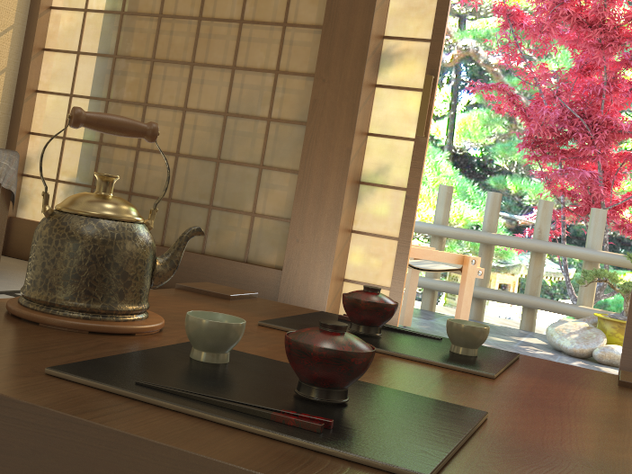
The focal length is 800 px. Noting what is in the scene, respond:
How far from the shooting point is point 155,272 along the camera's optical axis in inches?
46.2

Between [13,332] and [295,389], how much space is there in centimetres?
37

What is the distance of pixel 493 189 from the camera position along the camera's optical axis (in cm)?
975

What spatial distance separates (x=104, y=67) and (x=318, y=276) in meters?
1.79

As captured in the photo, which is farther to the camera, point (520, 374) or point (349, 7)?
point (349, 7)

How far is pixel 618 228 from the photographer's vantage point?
6731 millimetres

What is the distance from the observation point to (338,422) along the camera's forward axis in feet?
2.58

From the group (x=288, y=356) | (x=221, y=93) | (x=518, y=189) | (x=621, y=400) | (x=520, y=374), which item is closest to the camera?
(x=288, y=356)

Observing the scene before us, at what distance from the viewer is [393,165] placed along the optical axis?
13.0ft

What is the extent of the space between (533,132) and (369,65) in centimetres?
308

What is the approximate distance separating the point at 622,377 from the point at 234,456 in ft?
3.07

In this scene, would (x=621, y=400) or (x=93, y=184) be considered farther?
(x=93, y=184)

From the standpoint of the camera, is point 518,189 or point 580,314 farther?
point 518,189

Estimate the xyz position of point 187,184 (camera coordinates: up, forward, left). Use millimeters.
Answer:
(281, 4279, 691)

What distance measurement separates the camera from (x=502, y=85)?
7.00m

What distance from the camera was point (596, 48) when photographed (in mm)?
6103

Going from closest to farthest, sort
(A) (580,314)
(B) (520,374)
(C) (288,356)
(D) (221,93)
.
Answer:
(C) (288,356)
(B) (520,374)
(D) (221,93)
(A) (580,314)

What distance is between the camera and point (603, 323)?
5365mm

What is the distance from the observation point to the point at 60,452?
0.69m

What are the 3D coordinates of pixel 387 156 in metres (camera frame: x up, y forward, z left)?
(0.40, 3.99, -0.36)

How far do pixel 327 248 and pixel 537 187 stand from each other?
6.38 meters

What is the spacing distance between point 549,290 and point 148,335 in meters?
9.04

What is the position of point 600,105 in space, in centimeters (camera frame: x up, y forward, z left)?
(109, 657, -237)
